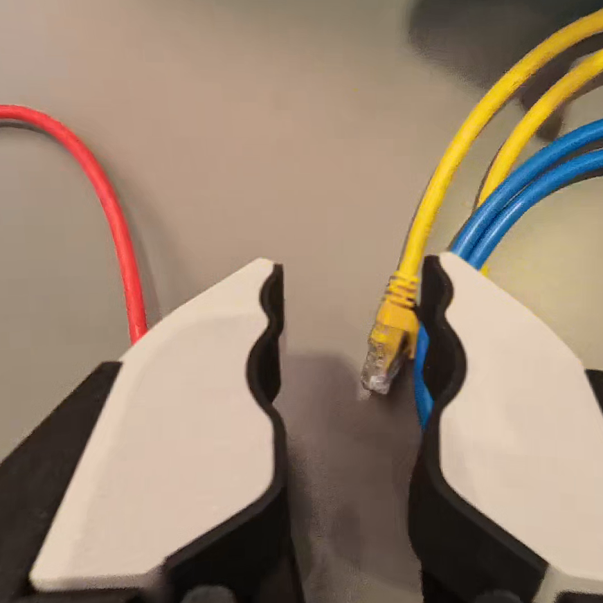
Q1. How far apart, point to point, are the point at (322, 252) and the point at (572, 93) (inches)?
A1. 4.0 inches

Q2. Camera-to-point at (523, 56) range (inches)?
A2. 7.3 inches

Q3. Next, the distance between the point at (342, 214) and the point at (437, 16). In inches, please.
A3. 3.1 inches

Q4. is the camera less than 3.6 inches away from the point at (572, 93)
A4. no

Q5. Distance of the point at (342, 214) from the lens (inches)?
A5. 7.7 inches

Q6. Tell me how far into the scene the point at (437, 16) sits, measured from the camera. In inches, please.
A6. 7.6 inches

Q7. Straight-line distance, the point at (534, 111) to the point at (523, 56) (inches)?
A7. 1.1 inches

